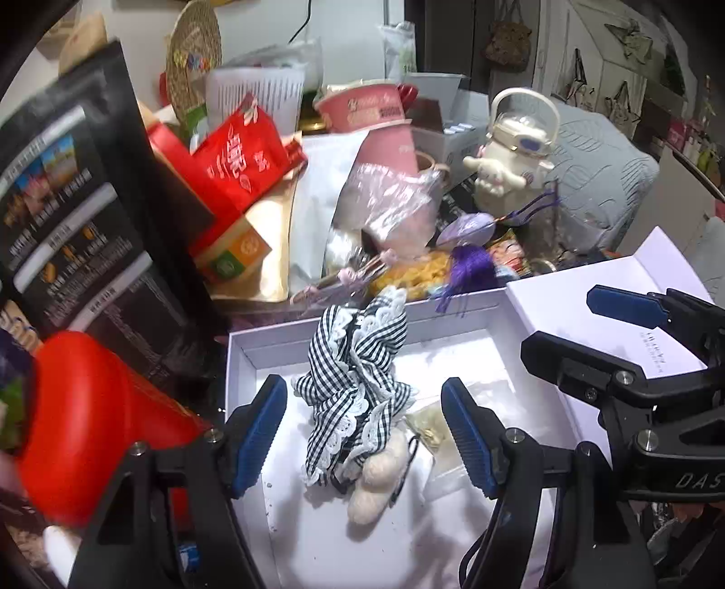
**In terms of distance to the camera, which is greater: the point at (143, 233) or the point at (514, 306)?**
the point at (514, 306)

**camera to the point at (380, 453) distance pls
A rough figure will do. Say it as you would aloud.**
thirteen centimetres

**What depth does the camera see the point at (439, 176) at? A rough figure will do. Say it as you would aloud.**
twenty-one centimetres

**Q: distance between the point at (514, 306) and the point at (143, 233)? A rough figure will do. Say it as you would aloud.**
twenty-six centimetres

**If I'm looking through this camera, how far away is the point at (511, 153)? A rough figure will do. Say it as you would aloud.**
twenty-seven centimetres

